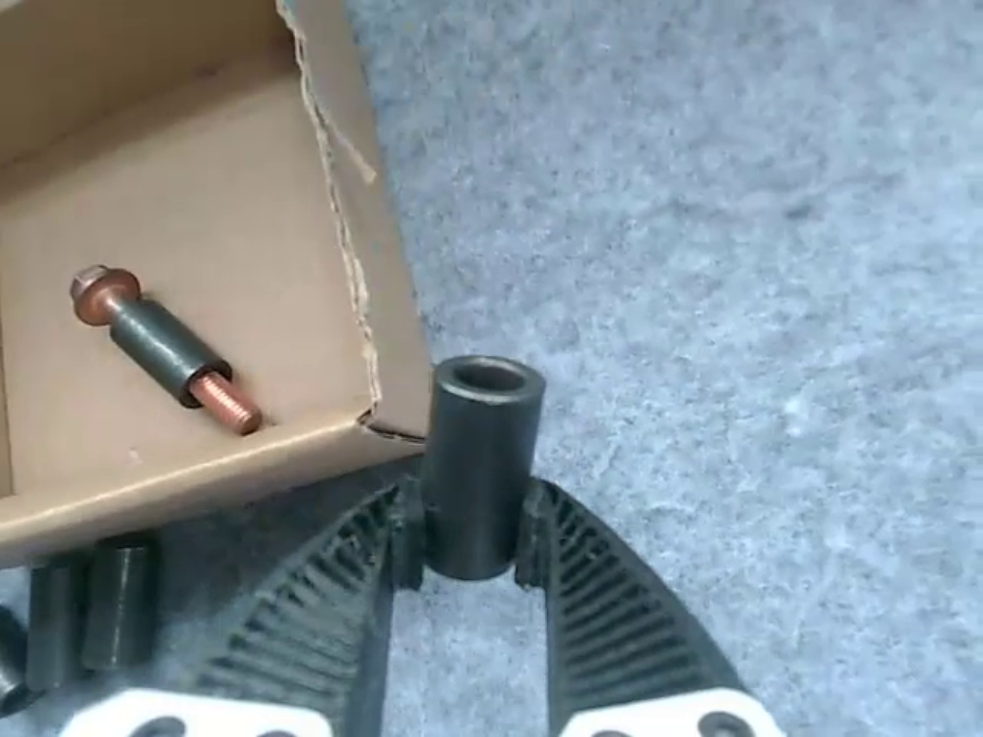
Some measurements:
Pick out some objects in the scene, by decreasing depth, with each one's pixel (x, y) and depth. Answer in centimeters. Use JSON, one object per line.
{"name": "cardboard box", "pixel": [225, 154], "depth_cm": 23.2}
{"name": "copper bolt", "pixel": [99, 294], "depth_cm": 21.3}

